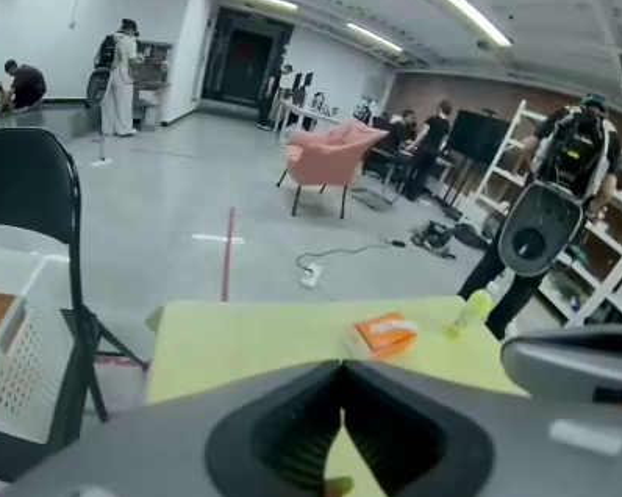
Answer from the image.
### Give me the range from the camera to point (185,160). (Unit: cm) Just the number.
232.9

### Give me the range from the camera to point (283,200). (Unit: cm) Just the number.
211.9

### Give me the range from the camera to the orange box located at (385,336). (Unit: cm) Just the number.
48.8

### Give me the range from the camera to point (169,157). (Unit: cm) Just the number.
230.8

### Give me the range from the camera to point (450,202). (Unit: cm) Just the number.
356.4

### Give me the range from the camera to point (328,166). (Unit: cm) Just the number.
179.4

